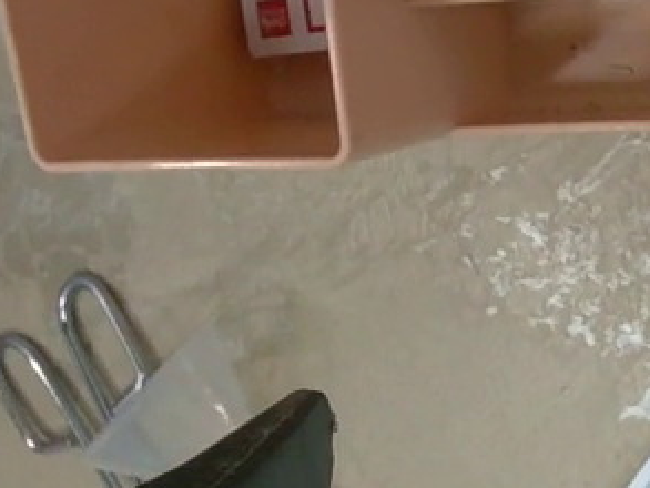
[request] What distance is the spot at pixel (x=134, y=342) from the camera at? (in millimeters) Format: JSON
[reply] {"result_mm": 362}
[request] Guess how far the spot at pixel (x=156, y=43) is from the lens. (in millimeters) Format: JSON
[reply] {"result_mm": 263}
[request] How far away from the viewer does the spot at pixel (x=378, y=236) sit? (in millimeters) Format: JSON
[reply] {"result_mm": 297}
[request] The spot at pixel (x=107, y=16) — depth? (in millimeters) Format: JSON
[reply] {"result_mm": 251}
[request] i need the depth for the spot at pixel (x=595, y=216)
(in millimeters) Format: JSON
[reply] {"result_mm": 255}
